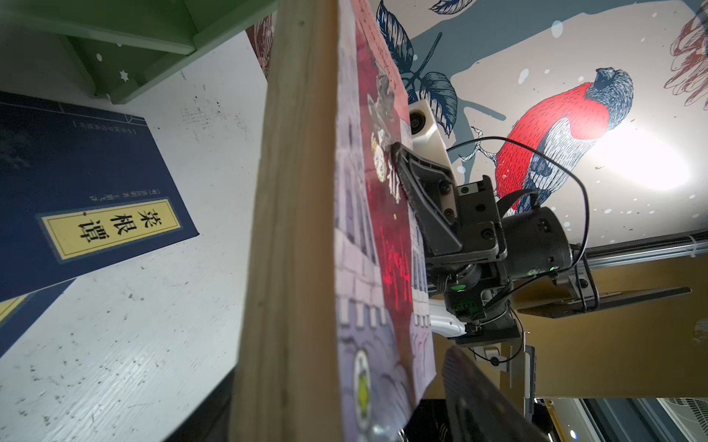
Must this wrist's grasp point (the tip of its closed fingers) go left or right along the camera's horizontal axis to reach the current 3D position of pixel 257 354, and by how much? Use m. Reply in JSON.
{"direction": "left", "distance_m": 0.017}

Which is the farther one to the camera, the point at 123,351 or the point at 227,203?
the point at 227,203

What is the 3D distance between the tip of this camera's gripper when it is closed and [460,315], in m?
0.235

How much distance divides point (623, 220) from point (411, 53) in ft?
2.013

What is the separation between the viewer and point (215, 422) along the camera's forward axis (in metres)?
0.062

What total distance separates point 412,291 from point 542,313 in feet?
2.143

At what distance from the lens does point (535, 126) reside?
516 millimetres

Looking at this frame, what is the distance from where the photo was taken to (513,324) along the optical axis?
423 mm

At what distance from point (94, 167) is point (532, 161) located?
704 mm

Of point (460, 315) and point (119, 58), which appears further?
point (460, 315)

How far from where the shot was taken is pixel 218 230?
330 millimetres

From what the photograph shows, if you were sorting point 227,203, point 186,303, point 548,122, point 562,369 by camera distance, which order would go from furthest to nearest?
point 562,369 → point 548,122 → point 227,203 → point 186,303

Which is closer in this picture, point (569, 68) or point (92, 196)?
point (92, 196)

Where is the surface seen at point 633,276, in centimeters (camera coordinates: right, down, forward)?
(75.0, 15.1, 66.4)

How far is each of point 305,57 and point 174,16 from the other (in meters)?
0.195

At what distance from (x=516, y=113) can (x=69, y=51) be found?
658 mm

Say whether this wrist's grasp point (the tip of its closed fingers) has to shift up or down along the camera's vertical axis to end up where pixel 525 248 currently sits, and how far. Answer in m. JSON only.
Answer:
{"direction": "up", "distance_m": 0.023}

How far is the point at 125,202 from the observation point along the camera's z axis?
0.219 m

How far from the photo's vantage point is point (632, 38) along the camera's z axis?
1.388 ft

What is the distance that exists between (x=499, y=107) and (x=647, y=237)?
49.3cm

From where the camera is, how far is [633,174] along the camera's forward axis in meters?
0.524

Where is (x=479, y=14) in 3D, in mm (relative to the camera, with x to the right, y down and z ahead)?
(231, -345, 453)

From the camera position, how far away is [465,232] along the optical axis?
0.175 metres

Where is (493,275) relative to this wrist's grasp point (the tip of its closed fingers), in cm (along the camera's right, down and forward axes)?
(14.5, 0.7, 16.1)

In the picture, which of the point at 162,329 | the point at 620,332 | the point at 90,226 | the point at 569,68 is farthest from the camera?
the point at 620,332

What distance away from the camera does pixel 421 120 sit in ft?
0.746

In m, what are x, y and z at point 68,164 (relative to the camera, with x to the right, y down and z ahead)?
(-0.218, -0.037, 0.191)
